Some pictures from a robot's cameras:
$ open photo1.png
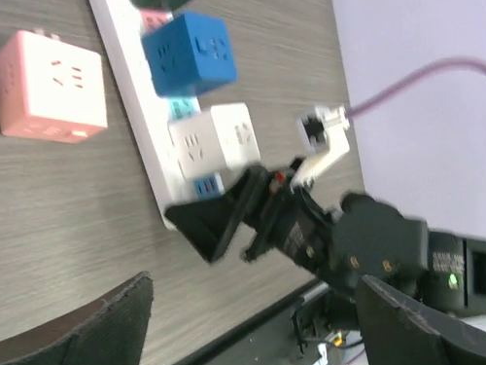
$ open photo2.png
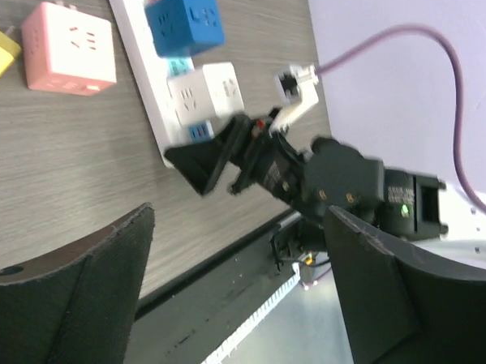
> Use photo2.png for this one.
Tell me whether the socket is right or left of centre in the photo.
Left
